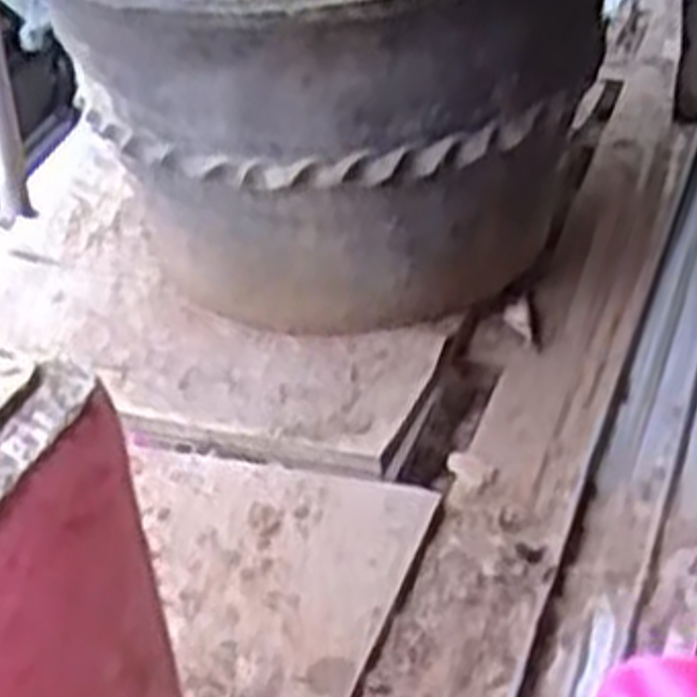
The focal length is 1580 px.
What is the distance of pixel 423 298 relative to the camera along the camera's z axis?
2.517ft

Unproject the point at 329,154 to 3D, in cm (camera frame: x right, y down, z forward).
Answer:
(-0.8, -8.4, 68.0)

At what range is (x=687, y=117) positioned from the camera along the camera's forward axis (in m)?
0.917

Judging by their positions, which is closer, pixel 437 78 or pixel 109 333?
pixel 437 78

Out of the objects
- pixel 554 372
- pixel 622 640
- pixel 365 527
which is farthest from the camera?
pixel 554 372

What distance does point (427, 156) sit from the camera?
0.689 m

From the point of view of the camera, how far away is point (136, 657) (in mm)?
391

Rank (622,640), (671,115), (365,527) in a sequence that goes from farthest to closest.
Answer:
(671,115) → (365,527) → (622,640)

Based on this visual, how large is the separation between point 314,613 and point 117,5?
10.15 inches

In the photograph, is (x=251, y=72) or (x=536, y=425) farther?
(x=536, y=425)

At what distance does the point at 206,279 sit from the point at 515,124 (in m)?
0.172

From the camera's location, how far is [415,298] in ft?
2.512

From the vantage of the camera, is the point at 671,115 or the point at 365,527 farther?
the point at 671,115

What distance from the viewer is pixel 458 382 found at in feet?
2.535

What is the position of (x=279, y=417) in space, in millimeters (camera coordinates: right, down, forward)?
(-31, 31, 717)

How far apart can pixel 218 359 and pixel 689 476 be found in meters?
0.225

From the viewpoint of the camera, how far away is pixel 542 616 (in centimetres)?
62.7

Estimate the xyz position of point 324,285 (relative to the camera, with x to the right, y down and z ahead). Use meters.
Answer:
(-0.011, -0.030, 0.750)

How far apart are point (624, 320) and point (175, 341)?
21.9 cm

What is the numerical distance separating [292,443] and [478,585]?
0.364 ft

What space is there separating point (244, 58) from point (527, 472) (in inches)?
8.52

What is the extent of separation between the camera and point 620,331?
0.764 metres

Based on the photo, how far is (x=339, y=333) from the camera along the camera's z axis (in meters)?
0.773
